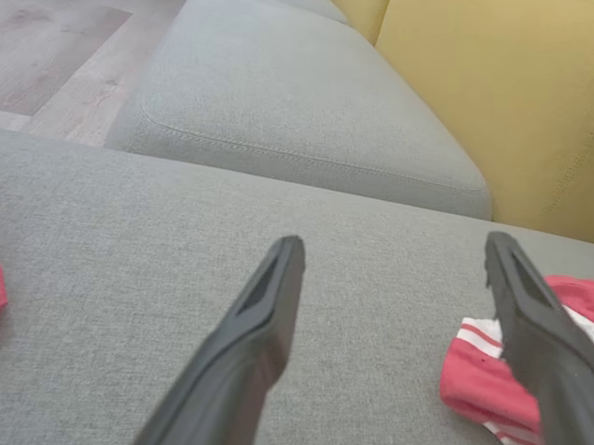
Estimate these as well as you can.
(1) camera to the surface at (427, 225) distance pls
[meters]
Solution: 0.447 meters
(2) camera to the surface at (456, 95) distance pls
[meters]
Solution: 0.948 meters
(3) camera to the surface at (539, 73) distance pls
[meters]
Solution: 0.694 meters
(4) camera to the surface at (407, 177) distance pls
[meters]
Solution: 0.650 meters
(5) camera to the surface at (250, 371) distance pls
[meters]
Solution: 0.077 meters
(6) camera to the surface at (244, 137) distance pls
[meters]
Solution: 0.605 meters
